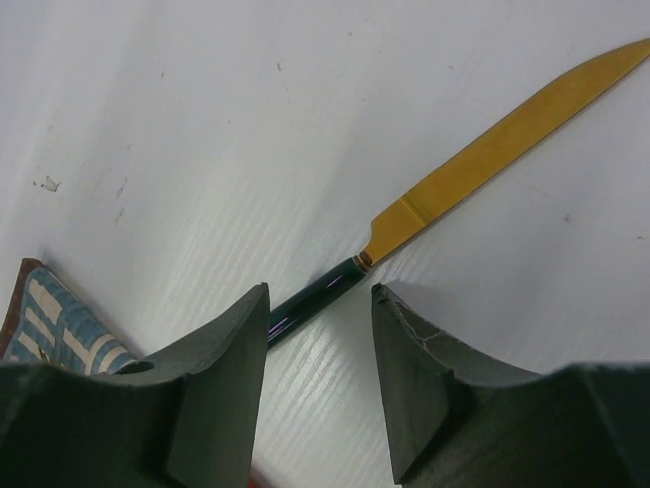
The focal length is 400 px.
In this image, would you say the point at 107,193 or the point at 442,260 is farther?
the point at 107,193

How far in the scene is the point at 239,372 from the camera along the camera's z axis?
0.10 m

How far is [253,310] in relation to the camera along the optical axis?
116 millimetres

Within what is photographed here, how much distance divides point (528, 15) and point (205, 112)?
0.464 feet

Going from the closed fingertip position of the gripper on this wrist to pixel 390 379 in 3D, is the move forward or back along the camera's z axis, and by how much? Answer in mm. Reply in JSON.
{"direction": "back", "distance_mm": 38}

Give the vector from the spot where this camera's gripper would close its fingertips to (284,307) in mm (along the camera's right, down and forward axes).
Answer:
(-15, 9, 17)

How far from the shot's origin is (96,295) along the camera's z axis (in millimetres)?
224

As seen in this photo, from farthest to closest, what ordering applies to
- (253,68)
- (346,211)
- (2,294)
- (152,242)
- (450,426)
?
1. (2,294)
2. (152,242)
3. (253,68)
4. (346,211)
5. (450,426)

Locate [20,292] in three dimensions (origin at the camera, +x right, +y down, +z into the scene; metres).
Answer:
(-0.183, 0.028, 0.237)

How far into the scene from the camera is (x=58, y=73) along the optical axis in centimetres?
24.2

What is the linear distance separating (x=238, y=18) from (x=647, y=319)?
201 millimetres

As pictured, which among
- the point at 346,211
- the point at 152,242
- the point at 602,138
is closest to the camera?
the point at 602,138

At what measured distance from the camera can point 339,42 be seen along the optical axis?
0.537 ft

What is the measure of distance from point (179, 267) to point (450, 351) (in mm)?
151

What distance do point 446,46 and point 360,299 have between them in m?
0.10

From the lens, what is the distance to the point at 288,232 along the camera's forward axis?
0.17 metres

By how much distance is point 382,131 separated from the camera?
15.5 centimetres

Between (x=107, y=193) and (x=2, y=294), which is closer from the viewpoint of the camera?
(x=107, y=193)

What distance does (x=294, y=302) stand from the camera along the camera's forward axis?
164 millimetres

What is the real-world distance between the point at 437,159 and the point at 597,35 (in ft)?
0.20

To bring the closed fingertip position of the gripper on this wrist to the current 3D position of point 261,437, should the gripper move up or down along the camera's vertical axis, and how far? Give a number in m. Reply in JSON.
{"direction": "down", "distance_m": 0.069}

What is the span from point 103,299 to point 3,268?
10.1 cm

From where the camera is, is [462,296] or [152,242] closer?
[462,296]

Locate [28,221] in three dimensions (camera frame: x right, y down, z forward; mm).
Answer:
(-191, -16, 253)

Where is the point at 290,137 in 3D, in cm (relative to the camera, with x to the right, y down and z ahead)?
(-1.5, -4.7, 17.2)

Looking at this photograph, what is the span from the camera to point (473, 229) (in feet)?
0.46

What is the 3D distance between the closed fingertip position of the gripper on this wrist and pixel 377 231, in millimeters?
31
